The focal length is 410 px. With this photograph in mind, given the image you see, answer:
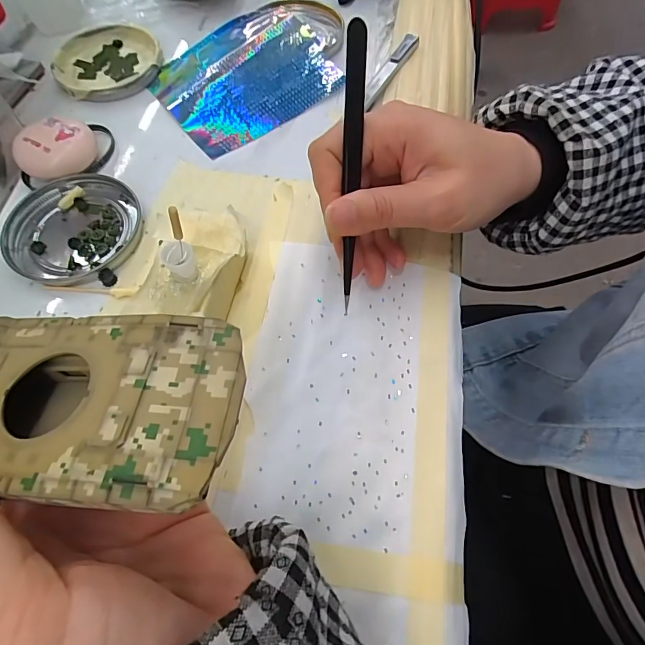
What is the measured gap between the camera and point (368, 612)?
16.6 cm

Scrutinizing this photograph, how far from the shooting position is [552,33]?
5.757 ft

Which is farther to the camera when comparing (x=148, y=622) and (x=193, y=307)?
(x=193, y=307)

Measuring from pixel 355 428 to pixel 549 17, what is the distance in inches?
85.38

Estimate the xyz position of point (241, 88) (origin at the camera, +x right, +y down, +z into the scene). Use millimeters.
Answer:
(-60, -173, 303)

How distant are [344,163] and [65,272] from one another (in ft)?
0.570

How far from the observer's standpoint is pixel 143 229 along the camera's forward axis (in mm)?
255

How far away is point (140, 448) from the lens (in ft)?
0.316

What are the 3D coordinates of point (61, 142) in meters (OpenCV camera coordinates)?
(-0.164, -0.113, 0.258)

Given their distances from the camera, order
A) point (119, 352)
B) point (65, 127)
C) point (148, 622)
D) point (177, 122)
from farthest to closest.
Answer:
point (177, 122) > point (65, 127) > point (119, 352) > point (148, 622)

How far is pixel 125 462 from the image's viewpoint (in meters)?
0.095

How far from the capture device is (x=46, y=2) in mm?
332

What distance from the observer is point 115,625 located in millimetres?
88

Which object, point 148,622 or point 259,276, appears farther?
point 259,276

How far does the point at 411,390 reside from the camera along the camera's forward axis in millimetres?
208

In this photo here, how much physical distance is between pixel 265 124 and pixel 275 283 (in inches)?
5.34

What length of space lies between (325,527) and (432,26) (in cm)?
37.6

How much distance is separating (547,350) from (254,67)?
328mm

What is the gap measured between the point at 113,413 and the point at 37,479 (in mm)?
21

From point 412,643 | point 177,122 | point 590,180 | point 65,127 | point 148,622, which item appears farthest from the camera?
point 177,122

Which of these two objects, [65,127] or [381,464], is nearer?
[381,464]

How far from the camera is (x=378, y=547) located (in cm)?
17.7

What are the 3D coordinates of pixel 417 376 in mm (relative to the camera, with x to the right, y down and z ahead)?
(49, 28, 211)
